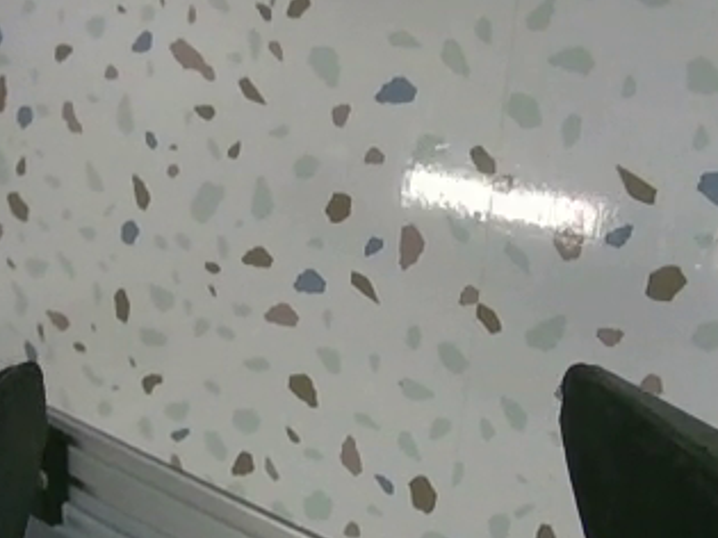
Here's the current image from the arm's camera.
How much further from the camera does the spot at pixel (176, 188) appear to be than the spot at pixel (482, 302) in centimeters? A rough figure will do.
I'd say 8 centimetres.

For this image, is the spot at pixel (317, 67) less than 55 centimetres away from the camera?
Yes.

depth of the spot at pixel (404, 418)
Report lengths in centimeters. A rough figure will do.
Somewhere near 42 centimetres.

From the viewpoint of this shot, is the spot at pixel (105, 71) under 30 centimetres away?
No.

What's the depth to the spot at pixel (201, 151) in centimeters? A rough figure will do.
45 centimetres, roughly.

